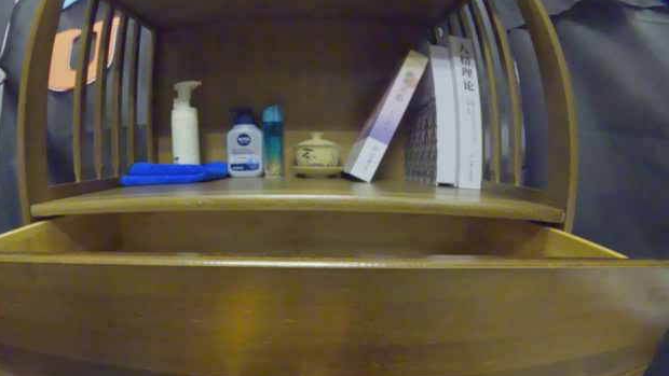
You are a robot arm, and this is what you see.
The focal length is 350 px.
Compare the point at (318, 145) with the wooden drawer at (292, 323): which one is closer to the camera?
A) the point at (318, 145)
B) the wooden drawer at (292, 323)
B) the wooden drawer at (292, 323)
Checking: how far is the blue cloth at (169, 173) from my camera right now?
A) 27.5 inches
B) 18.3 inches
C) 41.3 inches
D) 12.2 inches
B) 18.3 inches
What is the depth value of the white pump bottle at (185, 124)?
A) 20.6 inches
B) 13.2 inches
A) 20.6 inches
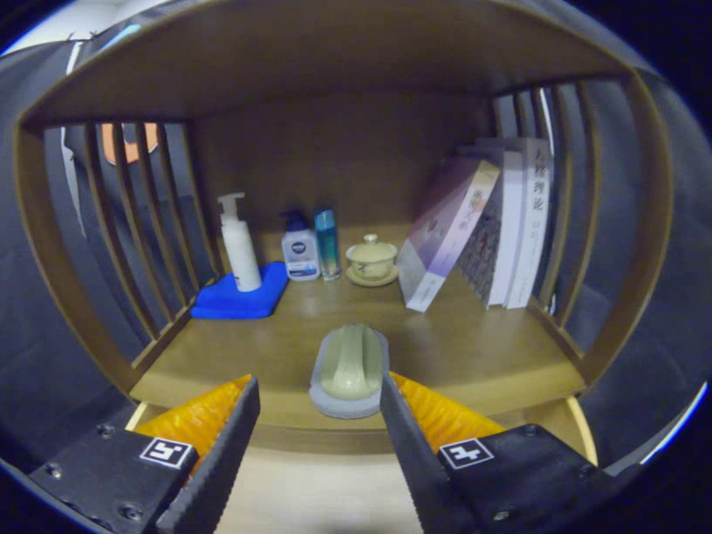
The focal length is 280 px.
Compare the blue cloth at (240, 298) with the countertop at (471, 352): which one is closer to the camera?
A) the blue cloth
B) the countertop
B) the countertop
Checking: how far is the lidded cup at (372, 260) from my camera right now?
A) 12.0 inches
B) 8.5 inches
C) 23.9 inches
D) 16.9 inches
D) 16.9 inches
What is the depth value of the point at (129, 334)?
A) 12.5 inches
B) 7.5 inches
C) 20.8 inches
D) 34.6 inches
D) 34.6 inches
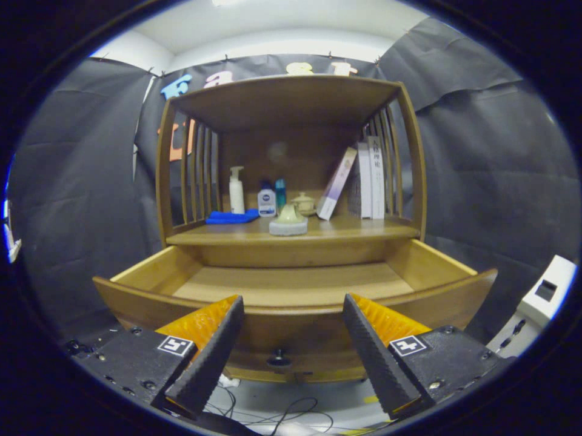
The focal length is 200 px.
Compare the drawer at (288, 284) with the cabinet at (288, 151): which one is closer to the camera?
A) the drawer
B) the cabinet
A) the drawer
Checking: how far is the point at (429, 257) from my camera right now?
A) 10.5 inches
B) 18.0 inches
A) 10.5 inches
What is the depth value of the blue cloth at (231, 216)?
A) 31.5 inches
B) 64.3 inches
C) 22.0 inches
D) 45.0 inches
C) 22.0 inches
